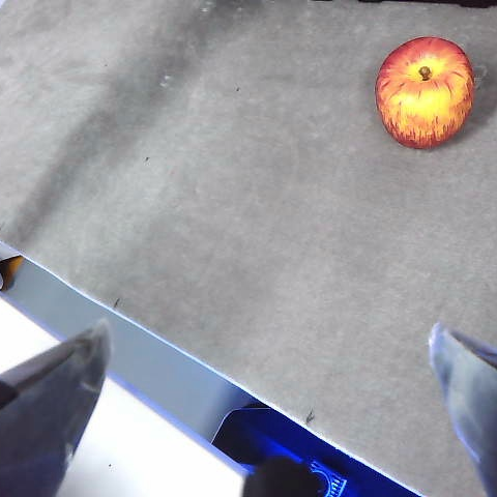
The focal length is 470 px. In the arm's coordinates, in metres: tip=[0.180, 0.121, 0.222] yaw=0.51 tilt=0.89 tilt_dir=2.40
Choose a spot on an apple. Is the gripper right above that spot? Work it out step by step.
Apple: at (424, 88)
Going straight down, the gripper lands at: (388, 421)
Error right in the picture ≈ 0.057 m
Error up in the picture ≈ 0.208 m
Picture right, in the arm's axes = (cos(yaw), sin(yaw)) = (cos(0.51), sin(0.51)) = (0.873, 0.488)
Picture up, in the arm's axes = (-sin(yaw), cos(yaw)) = (-0.488, 0.873)
Move = error right · picture right + error up · picture up = 0.057 · (0.873, 0.488) + 0.208 · (-0.488, 0.873) = (-0.052, 0.209) m
Goal = tip + move = (0.180, 0.121) + (-0.052, 0.209) = (0.128, 0.330) m
Length of the move = √((-0.052)² + 0.209²) = 0.215 m
Lined up (within 0.02 m)? 0.215 ≥ 0.02, so no
